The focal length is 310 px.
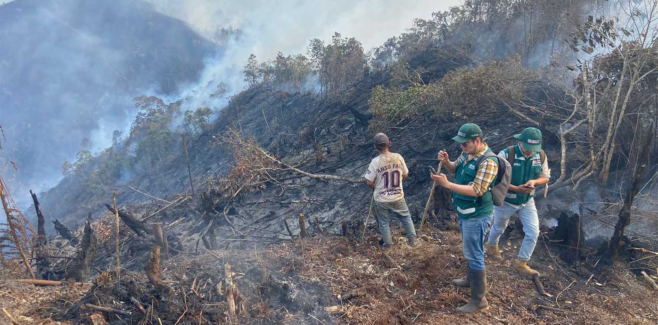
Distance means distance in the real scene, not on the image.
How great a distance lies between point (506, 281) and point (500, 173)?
5.20 ft

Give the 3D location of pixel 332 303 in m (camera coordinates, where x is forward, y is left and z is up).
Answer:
(3.47, -0.04, -1.56)

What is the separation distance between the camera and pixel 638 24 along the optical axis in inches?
355

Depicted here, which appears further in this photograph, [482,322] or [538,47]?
[538,47]

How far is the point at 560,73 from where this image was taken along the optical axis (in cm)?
880

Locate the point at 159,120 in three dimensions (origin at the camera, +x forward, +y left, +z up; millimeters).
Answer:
(25219, 13599, 3352)

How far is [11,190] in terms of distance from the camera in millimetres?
35188

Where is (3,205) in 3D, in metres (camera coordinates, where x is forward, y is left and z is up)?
(4.12, 4.27, -0.56)

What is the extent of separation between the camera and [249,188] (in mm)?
8914

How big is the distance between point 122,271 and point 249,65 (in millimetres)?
22161

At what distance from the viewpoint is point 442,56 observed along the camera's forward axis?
44.0ft

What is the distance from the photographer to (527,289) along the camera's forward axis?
357 centimetres

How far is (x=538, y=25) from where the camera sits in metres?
11.7

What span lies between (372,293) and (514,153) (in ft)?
7.33

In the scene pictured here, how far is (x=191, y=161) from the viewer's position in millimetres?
19422

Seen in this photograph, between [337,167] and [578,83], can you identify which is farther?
[337,167]

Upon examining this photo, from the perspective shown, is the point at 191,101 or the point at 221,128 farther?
the point at 191,101

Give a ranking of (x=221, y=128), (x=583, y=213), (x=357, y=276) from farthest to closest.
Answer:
(x=221, y=128) → (x=583, y=213) → (x=357, y=276)

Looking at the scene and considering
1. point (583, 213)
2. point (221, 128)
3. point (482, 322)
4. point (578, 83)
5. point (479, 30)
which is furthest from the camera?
point (221, 128)

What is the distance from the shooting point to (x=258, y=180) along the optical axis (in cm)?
895

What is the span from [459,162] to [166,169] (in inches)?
803

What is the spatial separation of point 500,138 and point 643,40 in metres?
2.87

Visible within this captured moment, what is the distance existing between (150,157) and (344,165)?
18.4 metres
